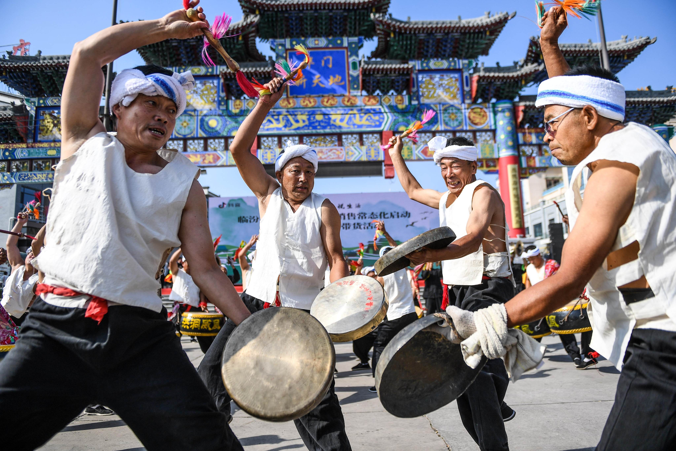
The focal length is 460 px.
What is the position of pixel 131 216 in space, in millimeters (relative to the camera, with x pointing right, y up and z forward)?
(-718, 31, 1610)

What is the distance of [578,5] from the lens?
87.0 inches

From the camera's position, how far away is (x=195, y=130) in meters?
18.9

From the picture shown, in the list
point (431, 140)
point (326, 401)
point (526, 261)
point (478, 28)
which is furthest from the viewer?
point (478, 28)

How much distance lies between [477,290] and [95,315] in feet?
6.90

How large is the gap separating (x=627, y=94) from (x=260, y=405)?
24043mm

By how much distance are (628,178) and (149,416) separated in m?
1.66

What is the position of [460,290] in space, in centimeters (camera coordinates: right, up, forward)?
(78, -41, 293)

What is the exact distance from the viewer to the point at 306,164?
2.93 m

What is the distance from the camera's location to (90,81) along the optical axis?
5.45ft

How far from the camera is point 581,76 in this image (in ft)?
5.44

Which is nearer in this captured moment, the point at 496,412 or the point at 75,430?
the point at 496,412

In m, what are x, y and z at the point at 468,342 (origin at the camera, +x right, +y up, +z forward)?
(0.41, -0.37, 1.45)

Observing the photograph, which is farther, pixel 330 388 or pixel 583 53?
pixel 583 53

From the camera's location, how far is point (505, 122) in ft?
62.6

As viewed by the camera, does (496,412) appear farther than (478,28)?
No

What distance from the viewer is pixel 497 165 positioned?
1923cm

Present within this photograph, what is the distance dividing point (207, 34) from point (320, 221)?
1.22 metres

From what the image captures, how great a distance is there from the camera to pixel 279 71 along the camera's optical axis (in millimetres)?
2910

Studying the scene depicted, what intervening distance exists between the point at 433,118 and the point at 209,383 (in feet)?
60.1

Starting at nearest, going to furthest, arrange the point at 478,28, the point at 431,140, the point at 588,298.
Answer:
the point at 588,298, the point at 431,140, the point at 478,28

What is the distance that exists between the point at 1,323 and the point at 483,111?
60.9ft

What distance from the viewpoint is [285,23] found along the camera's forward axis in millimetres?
19984
